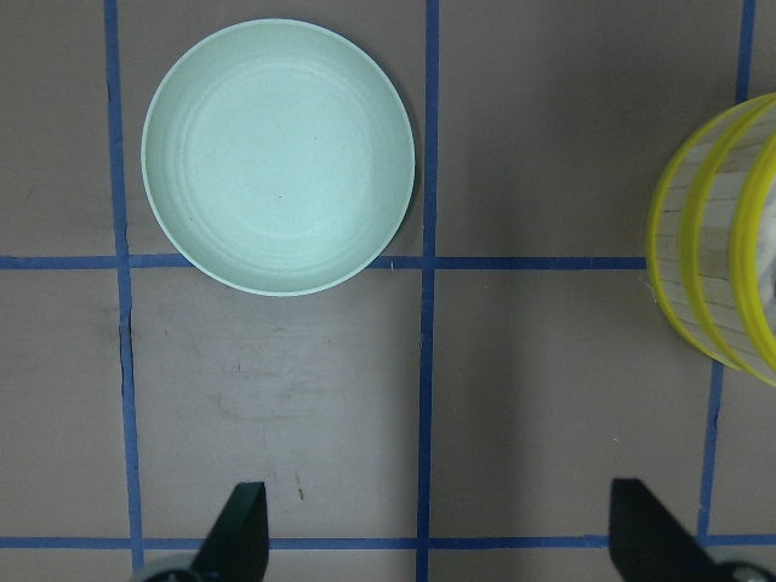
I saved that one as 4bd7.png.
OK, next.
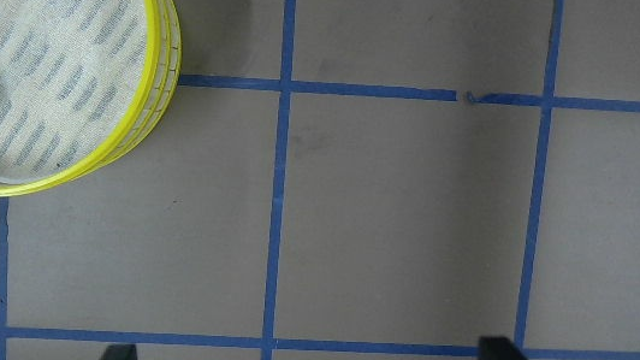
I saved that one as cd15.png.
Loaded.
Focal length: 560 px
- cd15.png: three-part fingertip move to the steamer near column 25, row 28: 181 millimetres left, 121 millimetres up, 248 millimetres forward
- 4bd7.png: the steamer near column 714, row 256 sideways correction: 195 millimetres right
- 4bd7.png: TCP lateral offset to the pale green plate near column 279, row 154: 99 millimetres left
